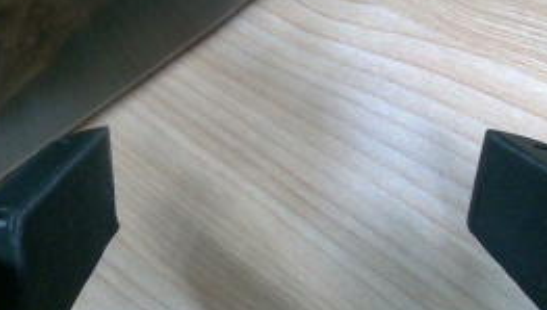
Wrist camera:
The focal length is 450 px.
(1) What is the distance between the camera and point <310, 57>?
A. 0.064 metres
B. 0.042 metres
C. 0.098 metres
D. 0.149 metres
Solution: D
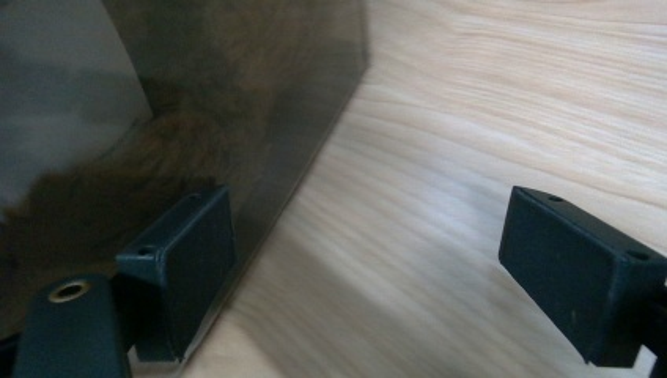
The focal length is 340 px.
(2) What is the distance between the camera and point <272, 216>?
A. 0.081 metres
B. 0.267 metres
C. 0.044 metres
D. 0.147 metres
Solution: D
